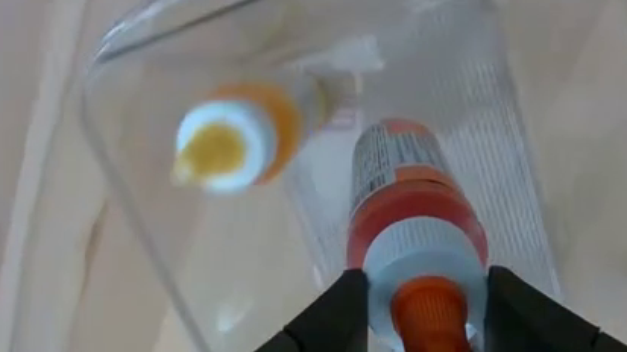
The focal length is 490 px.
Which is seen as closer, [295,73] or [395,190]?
[395,190]

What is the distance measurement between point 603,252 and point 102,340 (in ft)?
0.967

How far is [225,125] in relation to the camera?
15.8cm

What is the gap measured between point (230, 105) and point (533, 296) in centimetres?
11.0

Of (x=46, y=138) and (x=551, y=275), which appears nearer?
(x=551, y=275)

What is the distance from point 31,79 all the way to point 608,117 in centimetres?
29.0

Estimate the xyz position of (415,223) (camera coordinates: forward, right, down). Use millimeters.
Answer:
(103, 22, 10)

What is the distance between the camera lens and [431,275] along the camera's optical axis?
0.094m

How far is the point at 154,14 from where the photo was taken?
25.5 centimetres

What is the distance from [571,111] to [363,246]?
168 millimetres

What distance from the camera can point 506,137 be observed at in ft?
0.767

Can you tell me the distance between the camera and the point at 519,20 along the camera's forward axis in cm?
22.0

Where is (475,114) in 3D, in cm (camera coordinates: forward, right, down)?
(23.4, 7.9, -3.0)

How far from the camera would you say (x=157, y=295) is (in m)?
0.295

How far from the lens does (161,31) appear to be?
25.6cm

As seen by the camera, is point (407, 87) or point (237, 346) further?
point (237, 346)

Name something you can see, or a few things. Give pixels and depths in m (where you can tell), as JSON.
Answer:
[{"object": "clear plastic tray", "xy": [585, 99]}, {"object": "yellow bottle", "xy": [236, 140], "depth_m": 0.158}, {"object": "red food-coloring bottle", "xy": [413, 248], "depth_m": 0.097}]

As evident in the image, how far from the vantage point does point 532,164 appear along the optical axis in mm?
235
